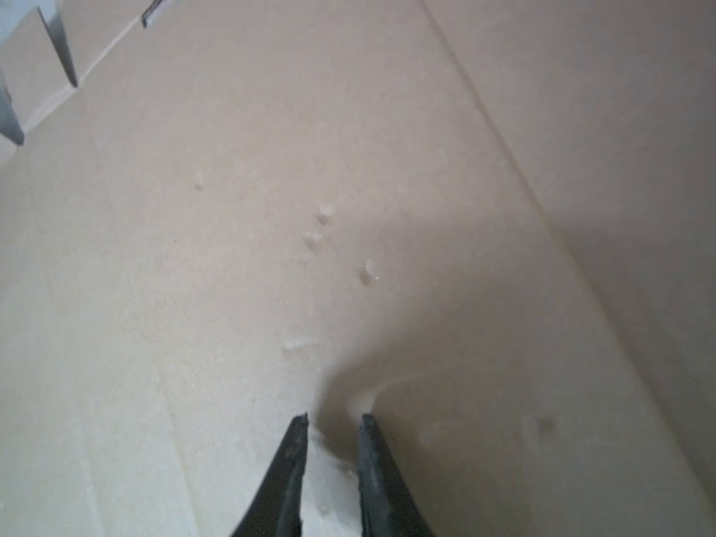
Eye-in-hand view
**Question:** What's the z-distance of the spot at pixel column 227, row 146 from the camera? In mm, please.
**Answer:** About 121 millimeters.

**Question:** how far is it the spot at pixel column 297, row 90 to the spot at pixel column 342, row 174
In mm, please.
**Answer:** Straight line: 38 millimeters.

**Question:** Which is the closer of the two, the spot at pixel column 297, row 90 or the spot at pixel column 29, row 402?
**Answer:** Pretty sure it's the spot at pixel column 297, row 90.

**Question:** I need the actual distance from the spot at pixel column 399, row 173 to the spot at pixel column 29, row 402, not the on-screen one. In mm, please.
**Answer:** Close to 217 millimeters.

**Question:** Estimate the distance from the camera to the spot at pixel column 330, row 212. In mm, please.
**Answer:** I'd say 107 millimeters.

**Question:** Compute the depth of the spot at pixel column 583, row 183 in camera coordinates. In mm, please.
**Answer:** I'd say 88 millimeters.

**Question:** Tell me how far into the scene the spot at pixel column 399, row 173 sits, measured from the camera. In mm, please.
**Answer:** Depth: 101 millimeters.

